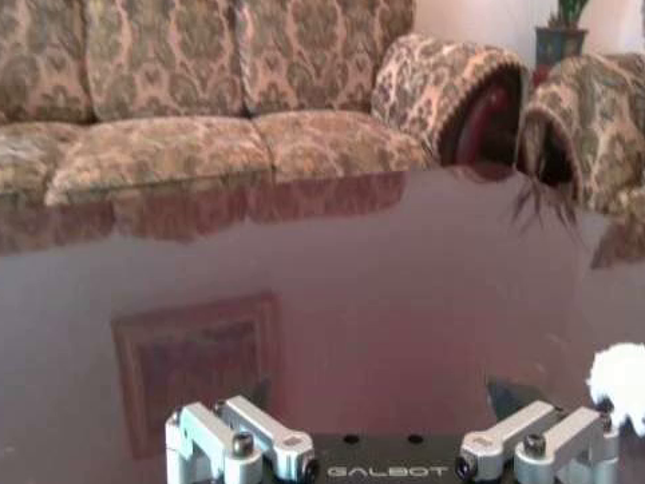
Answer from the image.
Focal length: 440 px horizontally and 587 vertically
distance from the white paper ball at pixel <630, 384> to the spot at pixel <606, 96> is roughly 106.3 cm
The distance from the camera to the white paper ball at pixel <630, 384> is 39.3 cm.
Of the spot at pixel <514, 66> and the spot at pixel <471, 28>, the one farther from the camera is the spot at pixel <471, 28>.
